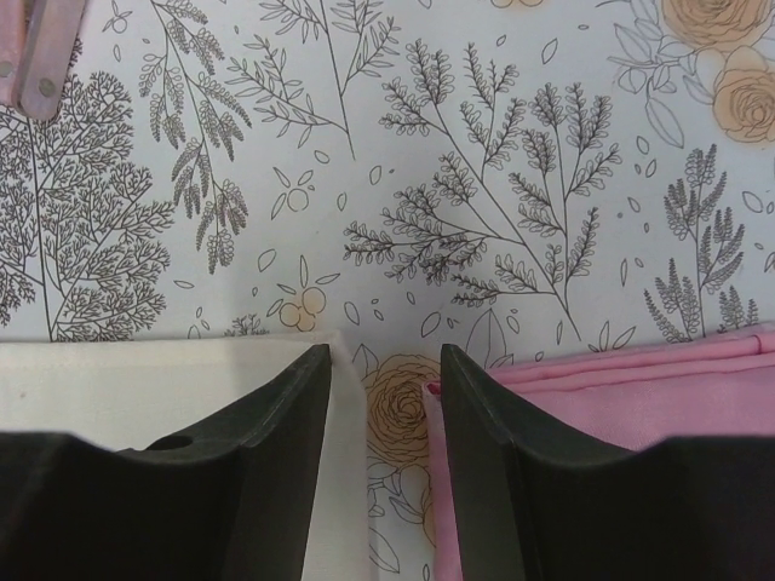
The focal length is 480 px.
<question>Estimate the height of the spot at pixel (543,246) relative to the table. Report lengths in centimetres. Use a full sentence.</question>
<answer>The spot at pixel (543,246) is 0.0 cm above the table.</answer>
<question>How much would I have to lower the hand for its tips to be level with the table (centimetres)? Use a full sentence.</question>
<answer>To bring its tips level with the table, the hand must descend 1.8 cm.</answer>
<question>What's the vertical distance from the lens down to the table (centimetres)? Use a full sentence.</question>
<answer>The camera is 16.7 cm above the table.</answer>
